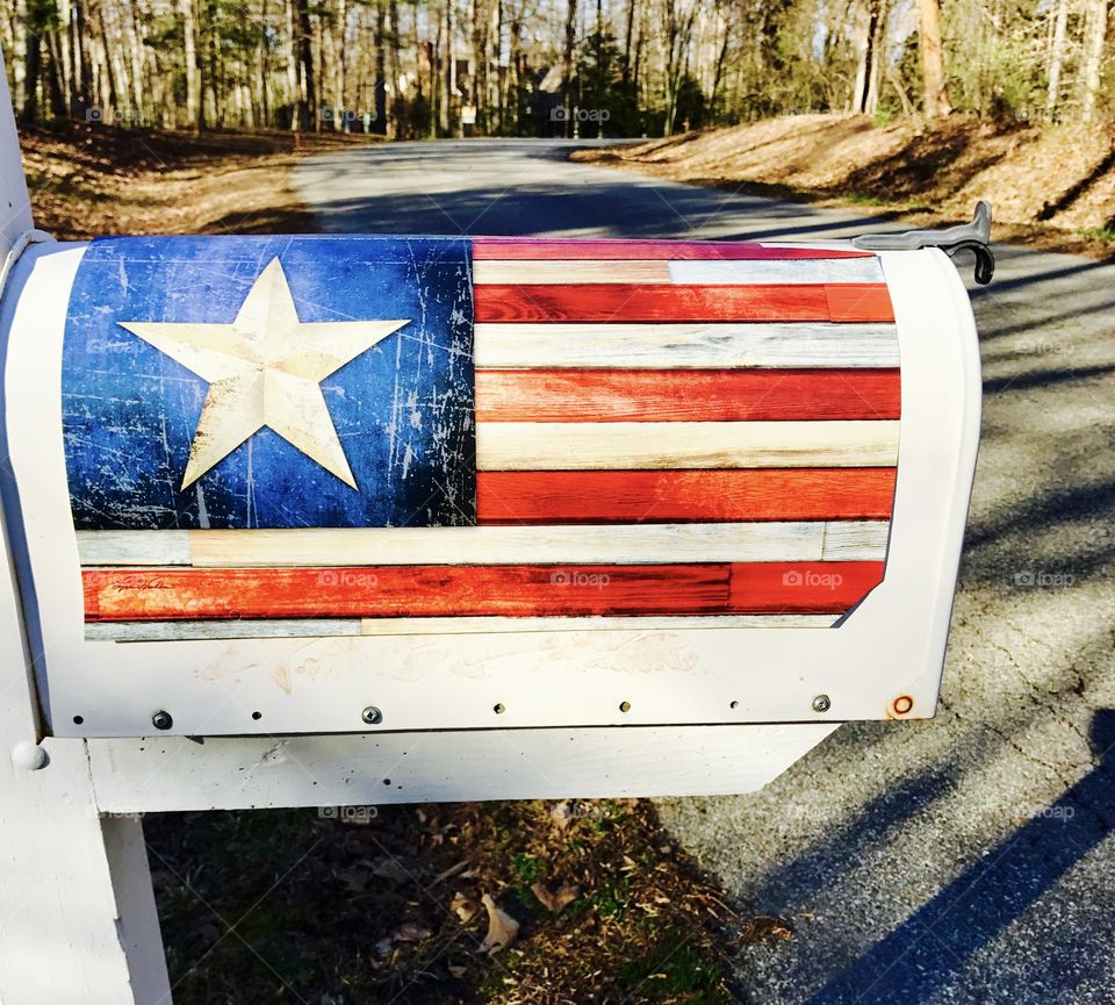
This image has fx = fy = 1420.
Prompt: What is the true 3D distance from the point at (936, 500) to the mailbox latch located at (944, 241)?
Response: 5.9 inches

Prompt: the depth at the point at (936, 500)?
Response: 28.1 inches

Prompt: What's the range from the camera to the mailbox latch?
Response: 30.2 inches

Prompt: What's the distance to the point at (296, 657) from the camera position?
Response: 27.7 inches

